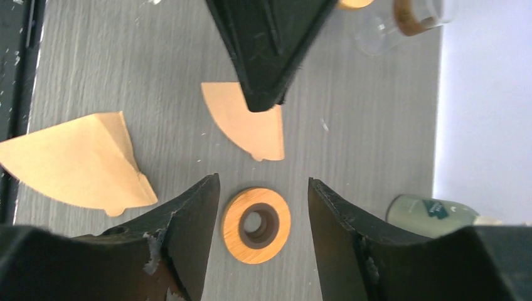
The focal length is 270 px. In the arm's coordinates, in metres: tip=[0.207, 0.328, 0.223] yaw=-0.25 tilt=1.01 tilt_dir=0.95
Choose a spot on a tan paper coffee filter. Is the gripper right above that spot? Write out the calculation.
Tan paper coffee filter: pixel (71, 159)
Spot straight below the gripper: (179, 169)
Offset right in the picture ≈ -0.110 m
Offset up in the picture ≈ 0.012 m
Picture right, in the arm's axes = (cos(yaw), sin(yaw)) = (cos(-0.25), sin(-0.25)) = (0.969, -0.247)
Picture up, in the arm's axes = (-sin(yaw), cos(yaw)) = (0.247, 0.969)
Move = offset right × picture right + offset up × picture up = -0.110 × (0.969, -0.247) + 0.012 × (0.247, 0.969) = (-0.104, 0.039) m
Target = tip + move = (0.207, 0.328) + (-0.104, 0.039) = (0.103, 0.367) m
Length of the move = √((-0.104)² + 0.039²) = 0.111 m
Lined up (within 0.02 m)? 0.111 ≥ 0.02, so no
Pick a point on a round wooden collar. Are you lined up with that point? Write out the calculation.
Round wooden collar: pixel (253, 247)
Spot straight below the gripper: (179, 169)
Offset right in the picture ≈ 0.090 m
Offset up in the picture ≈ -0.103 m
Picture right, in the arm's axes = (cos(yaw), sin(yaw)) = (cos(-0.25), sin(-0.25)) = (0.969, -0.247)
Picture up, in the arm's axes = (-sin(yaw), cos(yaw)) = (0.247, 0.969)
Move = offset right × picture right + offset up × picture up = 0.090 × (0.969, -0.247) + (-0.103) × (0.247, 0.969) = (0.062, -0.122) m
Target = tip + move = (0.207, 0.328) + (0.062, -0.122) = (0.269, 0.206) m
Length of the move = √(0.062² + (-0.122)²) = 0.137 m
Lined up (within 0.02 m)? 0.137 ≥ 0.02, so no
